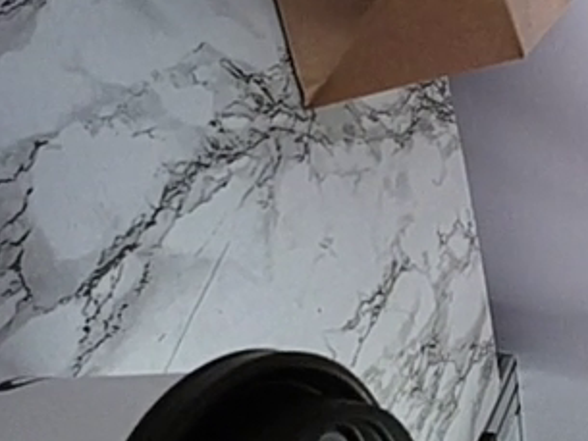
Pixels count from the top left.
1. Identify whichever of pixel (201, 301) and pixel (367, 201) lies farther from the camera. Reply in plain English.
I think pixel (367, 201).
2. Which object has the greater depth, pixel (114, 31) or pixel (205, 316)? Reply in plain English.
Pixel (205, 316) is farther.
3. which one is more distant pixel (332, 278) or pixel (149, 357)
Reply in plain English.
pixel (332, 278)
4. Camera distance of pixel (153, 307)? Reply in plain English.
Depth: 23.9 centimeters.
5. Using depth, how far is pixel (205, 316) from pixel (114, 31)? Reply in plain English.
Around 11.8 centimeters, point to point.
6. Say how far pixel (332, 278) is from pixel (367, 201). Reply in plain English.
It's about 6.3 centimeters.
